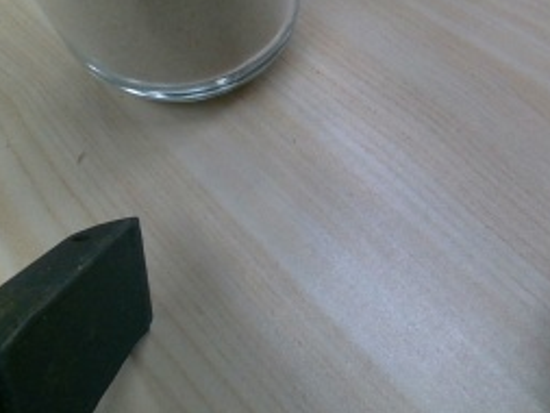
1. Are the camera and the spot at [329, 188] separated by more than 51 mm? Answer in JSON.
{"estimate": true}
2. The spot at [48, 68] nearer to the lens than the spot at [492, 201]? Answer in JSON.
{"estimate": false}
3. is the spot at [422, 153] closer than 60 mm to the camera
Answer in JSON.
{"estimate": false}
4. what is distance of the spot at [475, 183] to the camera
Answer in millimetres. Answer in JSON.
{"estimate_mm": 112}
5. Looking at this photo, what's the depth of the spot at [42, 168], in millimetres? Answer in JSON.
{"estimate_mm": 126}
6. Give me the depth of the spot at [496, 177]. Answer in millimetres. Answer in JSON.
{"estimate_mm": 112}
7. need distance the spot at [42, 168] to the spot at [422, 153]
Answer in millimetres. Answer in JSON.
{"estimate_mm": 96}
